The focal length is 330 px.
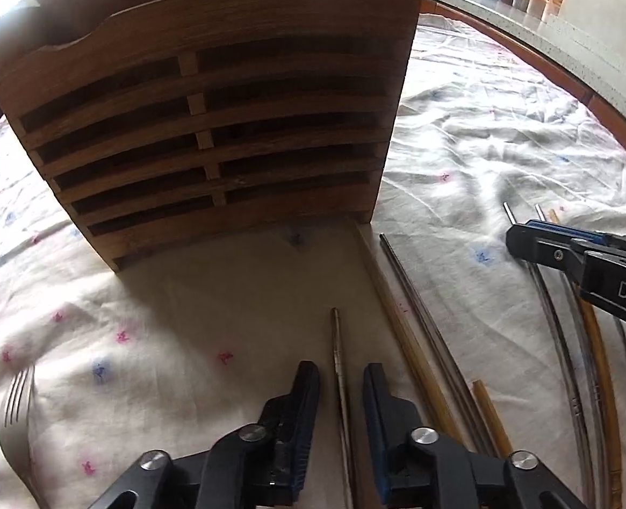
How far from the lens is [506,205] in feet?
0.592

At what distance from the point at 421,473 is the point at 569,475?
104 mm

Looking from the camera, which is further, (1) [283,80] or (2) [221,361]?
(2) [221,361]

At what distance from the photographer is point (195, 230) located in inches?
5.83

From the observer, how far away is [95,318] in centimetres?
13.4

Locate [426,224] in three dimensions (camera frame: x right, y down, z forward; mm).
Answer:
(60, -17, 169)

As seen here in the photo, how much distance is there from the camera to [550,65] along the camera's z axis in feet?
1.281

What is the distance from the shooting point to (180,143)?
11.2 centimetres

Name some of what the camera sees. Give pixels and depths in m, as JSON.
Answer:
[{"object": "metal chopstick", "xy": [338, 361], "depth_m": 0.124}, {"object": "tablecloth", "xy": [488, 152], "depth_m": 0.213}]

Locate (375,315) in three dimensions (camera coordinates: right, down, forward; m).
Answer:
(0.027, 0.026, 0.138)

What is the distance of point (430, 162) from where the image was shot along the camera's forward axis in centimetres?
20.1

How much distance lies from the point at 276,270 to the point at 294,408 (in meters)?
0.074

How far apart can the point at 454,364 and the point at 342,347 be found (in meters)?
0.048

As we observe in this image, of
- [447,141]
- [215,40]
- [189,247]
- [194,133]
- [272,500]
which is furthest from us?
[447,141]

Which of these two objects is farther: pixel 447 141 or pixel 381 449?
pixel 447 141

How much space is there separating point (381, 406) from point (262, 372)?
0.053 meters

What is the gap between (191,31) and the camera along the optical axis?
0.077 m

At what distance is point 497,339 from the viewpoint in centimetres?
13.0
